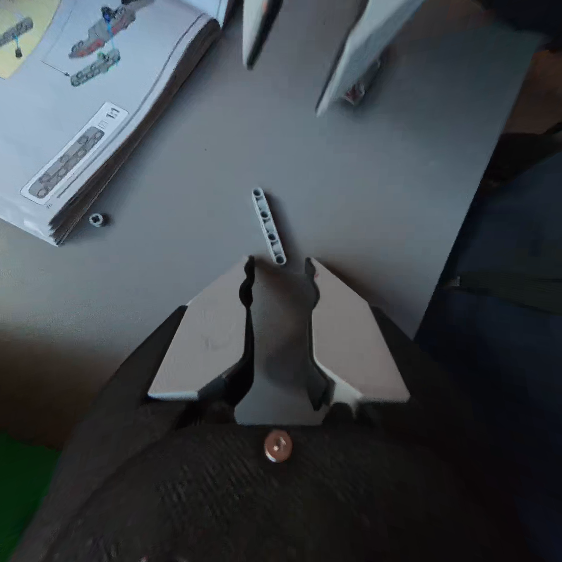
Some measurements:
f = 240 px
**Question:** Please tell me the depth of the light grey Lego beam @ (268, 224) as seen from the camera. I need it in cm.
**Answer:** It's roughly 15.9 cm from the lens.

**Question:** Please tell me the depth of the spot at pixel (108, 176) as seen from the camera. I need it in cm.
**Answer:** It's roughly 15.2 cm from the lens.

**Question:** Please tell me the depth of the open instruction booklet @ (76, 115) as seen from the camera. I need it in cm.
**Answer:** It's roughly 15.0 cm from the lens.

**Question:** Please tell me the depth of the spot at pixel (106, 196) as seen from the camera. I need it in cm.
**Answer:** It's roughly 15.1 cm from the lens.

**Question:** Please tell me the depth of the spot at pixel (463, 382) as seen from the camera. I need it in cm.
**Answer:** It's roughly 16.1 cm from the lens.

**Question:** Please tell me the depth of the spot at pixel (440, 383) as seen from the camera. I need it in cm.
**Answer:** It's roughly 6.6 cm from the lens.

